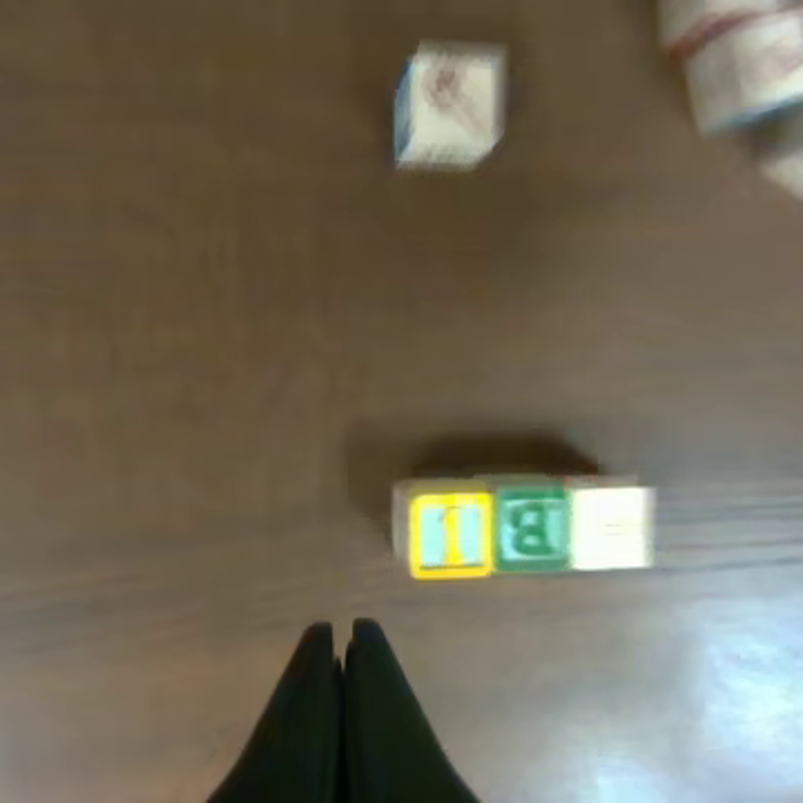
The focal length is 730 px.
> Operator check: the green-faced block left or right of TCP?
Right.
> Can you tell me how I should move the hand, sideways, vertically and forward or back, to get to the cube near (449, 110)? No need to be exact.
Right: 0.03 m, up: 0.05 m and forward: 0.19 m.
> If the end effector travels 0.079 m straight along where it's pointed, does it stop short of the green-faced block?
Yep.
